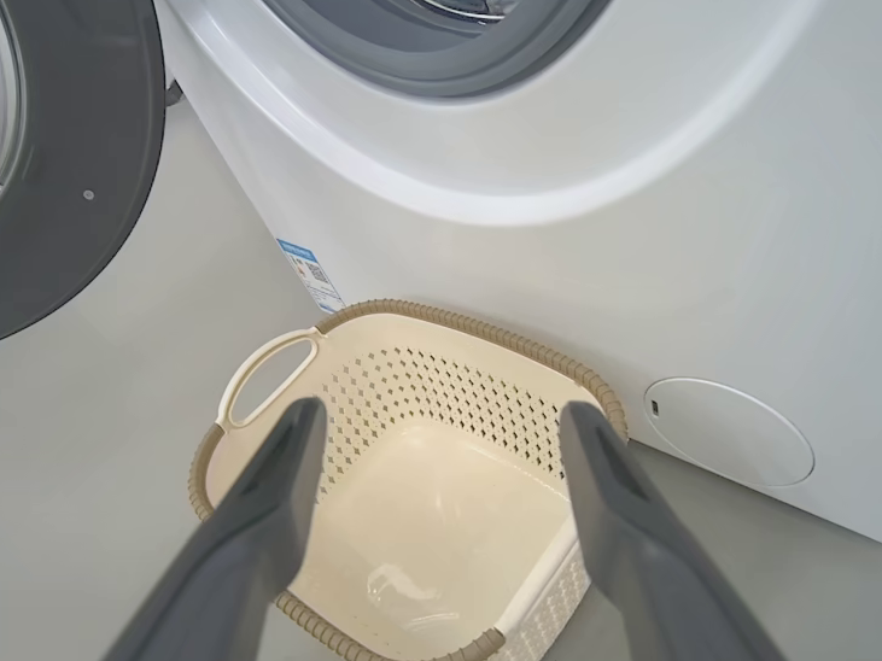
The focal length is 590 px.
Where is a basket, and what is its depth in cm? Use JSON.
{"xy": [439, 584], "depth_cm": 44.0}
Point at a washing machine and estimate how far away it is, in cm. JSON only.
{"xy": [670, 123], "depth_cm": 24.6}
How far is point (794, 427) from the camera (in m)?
0.308
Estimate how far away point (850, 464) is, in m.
0.300
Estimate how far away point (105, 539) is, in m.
0.561
